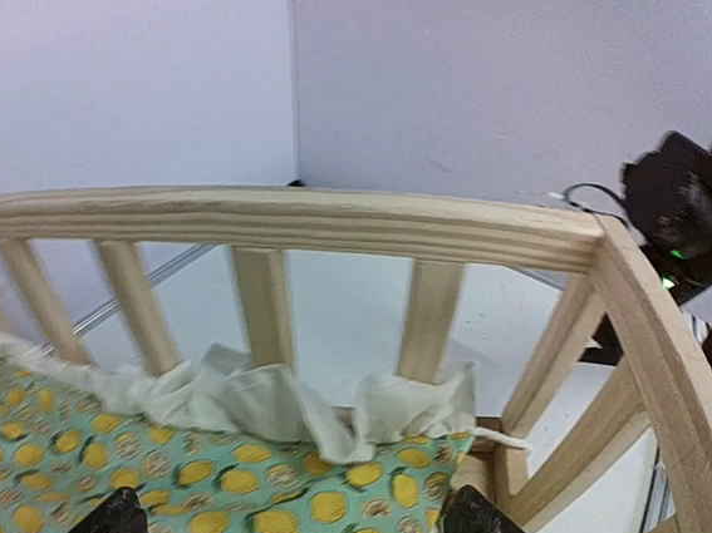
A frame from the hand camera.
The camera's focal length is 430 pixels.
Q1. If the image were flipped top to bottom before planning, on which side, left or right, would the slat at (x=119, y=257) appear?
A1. left

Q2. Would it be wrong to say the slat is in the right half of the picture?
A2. yes

